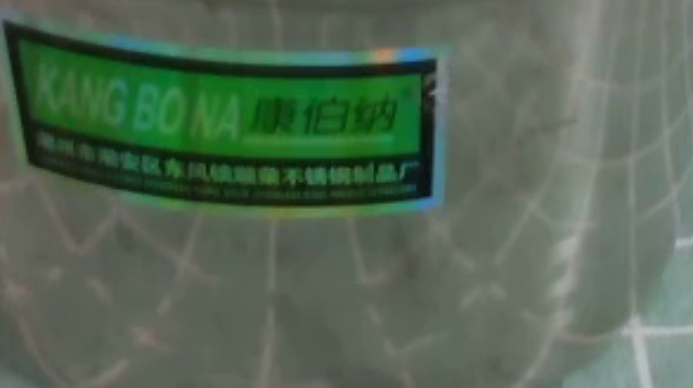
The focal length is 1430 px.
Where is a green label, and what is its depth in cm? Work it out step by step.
Position in the image: (221, 117)
Opposite edges: (16, 106), (434, 137)
Size in the image = √((434 - 16)² + (137 - 106)²) = 419 px
Actual size ≈ 8.1 cm
Depth = focal length × actual size / size in the image = 1430 × 8.1 / 419 = 27.6 cm
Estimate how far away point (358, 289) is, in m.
0.310
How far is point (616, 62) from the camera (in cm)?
30.4
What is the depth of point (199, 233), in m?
0.293
